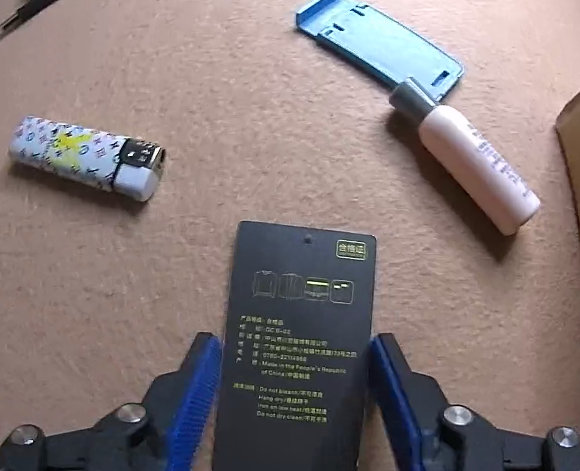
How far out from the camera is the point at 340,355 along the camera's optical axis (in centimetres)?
11.9

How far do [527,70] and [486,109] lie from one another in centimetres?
4.8

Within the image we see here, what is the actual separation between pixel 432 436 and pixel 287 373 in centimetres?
5.7

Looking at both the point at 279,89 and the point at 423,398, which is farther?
the point at 279,89

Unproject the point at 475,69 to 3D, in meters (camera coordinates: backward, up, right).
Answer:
(-0.156, 0.082, 0.091)

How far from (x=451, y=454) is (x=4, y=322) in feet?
0.551

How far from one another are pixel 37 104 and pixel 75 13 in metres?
0.071

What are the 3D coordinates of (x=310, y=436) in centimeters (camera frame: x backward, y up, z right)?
(-11.2, -6.6, 0.7)

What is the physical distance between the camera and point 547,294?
0.413ft

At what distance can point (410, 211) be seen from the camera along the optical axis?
13.6 centimetres

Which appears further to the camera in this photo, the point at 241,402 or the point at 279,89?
the point at 279,89

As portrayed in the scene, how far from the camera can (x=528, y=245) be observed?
0.431 feet

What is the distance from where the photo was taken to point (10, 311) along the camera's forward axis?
0.125 metres

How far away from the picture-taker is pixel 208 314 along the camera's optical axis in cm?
12.6

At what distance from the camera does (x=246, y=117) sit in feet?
0.482

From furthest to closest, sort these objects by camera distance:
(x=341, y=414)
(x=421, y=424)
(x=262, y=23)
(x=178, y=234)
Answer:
(x=262, y=23) > (x=178, y=234) > (x=341, y=414) > (x=421, y=424)

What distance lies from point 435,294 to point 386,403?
49 millimetres

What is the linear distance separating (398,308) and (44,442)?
11.6 cm

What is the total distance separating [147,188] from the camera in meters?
0.132

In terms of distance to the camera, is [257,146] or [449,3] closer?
[257,146]

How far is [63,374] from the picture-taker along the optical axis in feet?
0.390

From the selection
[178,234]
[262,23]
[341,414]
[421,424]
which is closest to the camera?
[421,424]

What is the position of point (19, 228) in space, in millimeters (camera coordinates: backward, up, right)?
(-135, 4, -120)
